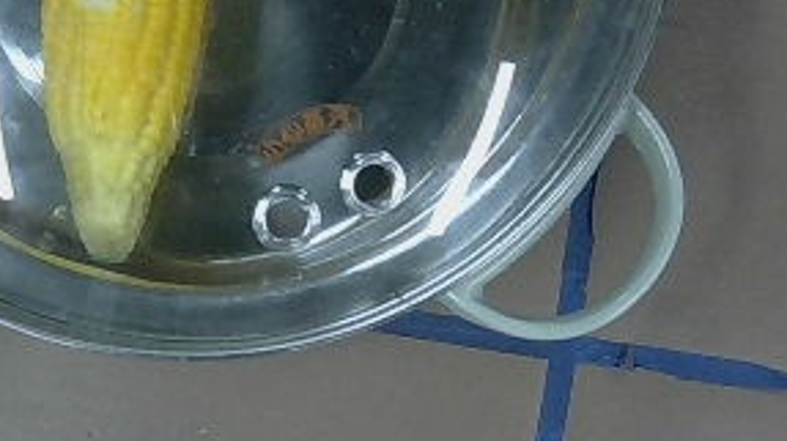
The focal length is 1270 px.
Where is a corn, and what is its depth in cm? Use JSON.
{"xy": [124, 26], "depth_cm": 34.4}
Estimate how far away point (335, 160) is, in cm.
38.8
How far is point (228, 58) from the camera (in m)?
0.401
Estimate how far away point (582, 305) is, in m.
0.455
